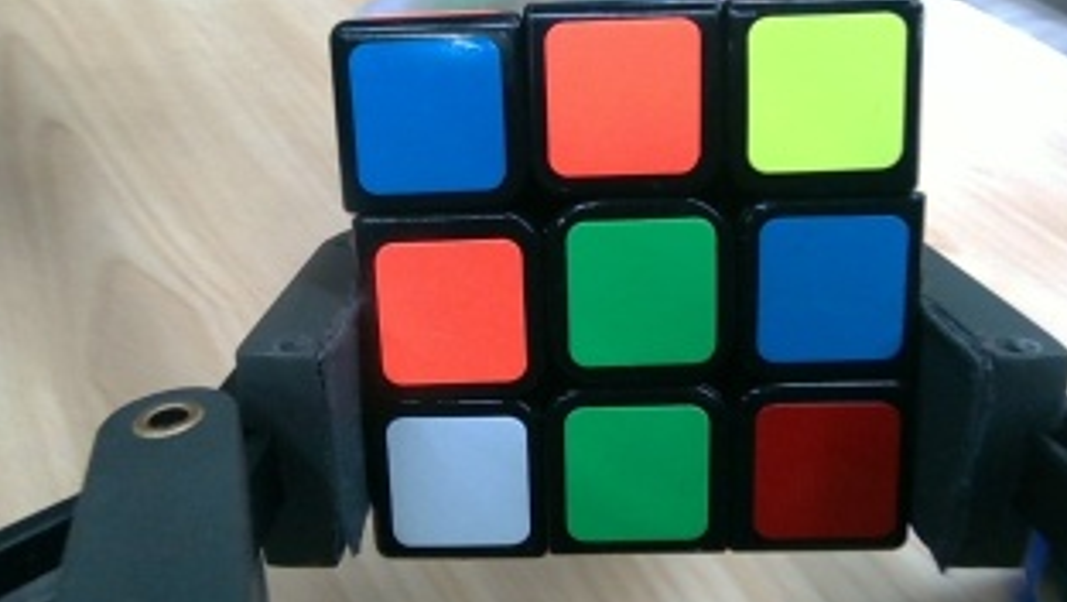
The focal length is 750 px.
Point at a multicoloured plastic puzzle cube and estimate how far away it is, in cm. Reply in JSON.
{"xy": [630, 165], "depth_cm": 7.7}
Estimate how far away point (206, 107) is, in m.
0.219
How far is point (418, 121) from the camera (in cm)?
7.7
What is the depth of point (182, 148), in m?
0.203
